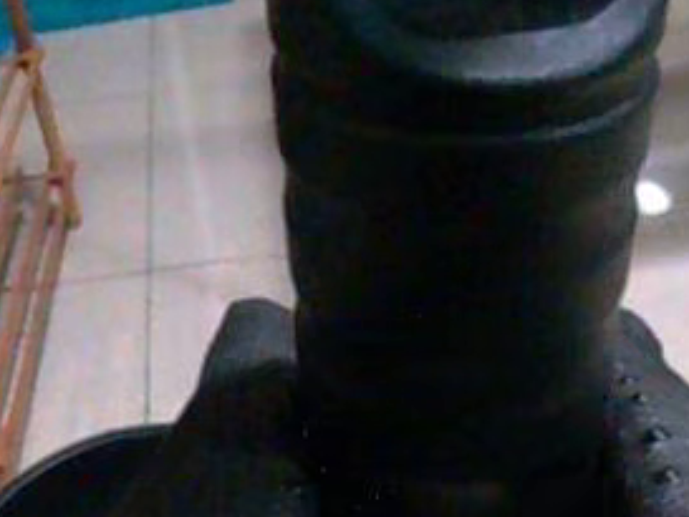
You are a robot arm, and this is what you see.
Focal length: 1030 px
- depth of the surface at (387, 248) (m): 0.061
- distance the surface at (135, 387) to the surface at (506, 462) (m): 1.134
- more distant of the surface at (64, 225) / the surface at (135, 387): surface at (64, 225)
- the surface at (670, 397) range from camera (m): 0.078
- the surface at (546, 485) camera range (m): 0.071
- the surface at (382, 331) range from camera (m): 0.065
- the surface at (506, 462) range from camera (m): 0.069
- Euclidean distance the surface at (670, 397) to the surface at (64, 225) (m): 1.416
